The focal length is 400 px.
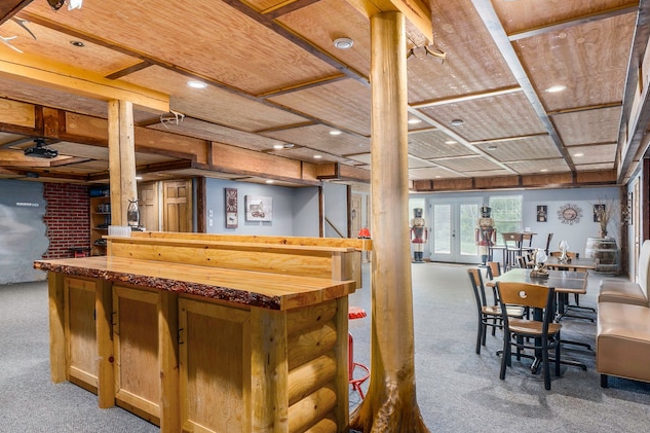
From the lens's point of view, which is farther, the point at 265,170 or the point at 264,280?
the point at 265,170

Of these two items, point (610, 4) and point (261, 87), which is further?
point (261, 87)

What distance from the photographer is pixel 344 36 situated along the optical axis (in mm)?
2571

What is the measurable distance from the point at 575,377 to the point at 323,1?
3.42m

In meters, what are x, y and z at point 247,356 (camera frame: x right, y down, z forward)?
(-0.38, 0.69, 1.99)

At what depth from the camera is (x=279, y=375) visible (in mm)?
1800

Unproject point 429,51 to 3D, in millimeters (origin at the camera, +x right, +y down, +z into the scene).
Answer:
(710, -1114, 2716)

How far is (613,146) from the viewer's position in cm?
629

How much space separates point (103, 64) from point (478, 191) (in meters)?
10.7

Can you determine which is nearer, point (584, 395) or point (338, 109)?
point (584, 395)

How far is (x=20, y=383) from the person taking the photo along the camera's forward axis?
3.18m

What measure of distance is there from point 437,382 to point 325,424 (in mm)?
1389

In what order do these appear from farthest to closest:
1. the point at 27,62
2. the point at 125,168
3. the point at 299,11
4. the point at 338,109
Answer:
1. the point at 338,109
2. the point at 125,168
3. the point at 27,62
4. the point at 299,11

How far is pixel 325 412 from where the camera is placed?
2.14 meters

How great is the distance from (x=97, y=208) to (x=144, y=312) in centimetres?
788

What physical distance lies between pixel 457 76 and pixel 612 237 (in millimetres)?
9073

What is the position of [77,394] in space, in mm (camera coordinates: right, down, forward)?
(-1843, 1323, 2990)

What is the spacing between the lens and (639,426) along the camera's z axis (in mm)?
2511

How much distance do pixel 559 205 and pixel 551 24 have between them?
9.71 m

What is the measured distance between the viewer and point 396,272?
6.88 feet

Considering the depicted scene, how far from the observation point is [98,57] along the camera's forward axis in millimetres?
2911

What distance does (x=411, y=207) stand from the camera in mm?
13285

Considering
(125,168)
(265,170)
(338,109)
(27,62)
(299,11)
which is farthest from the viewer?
(265,170)
